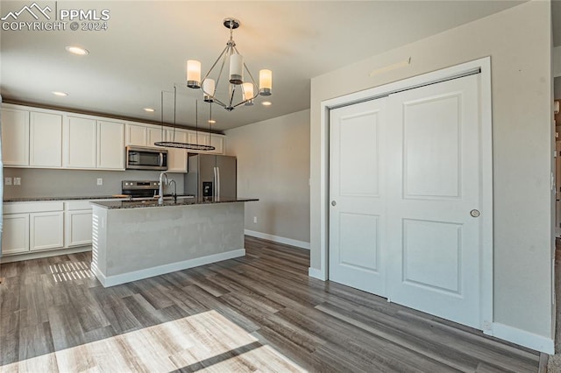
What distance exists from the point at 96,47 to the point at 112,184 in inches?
135

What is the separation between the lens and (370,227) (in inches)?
117

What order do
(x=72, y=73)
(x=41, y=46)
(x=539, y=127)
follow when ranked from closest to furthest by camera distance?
(x=539, y=127) < (x=41, y=46) < (x=72, y=73)

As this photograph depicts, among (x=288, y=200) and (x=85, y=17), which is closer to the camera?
(x=85, y=17)

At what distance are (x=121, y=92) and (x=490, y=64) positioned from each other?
4.26 m

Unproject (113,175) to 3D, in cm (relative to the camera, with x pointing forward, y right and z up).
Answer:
(543, -326, 21)

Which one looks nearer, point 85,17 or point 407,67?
point 85,17

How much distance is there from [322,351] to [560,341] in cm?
177

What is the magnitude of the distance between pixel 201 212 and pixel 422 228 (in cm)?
281

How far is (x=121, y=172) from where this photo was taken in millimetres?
5523

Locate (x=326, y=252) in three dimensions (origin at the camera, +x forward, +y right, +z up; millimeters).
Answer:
(3336, 552, -794)

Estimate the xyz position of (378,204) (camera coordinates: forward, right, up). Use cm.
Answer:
(289, 102, -19)

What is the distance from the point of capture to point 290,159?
5.22m

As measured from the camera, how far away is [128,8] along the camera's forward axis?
2.05 metres

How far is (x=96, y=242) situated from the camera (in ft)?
11.5

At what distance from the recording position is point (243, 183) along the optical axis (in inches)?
250

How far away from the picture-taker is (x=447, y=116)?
2.39m

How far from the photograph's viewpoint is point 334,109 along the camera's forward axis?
3279 millimetres

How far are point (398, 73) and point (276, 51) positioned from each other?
1198 millimetres

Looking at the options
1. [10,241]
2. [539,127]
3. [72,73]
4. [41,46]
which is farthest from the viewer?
[10,241]

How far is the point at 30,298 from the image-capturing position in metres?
2.76

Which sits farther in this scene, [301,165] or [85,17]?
[301,165]

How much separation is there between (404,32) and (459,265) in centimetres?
204
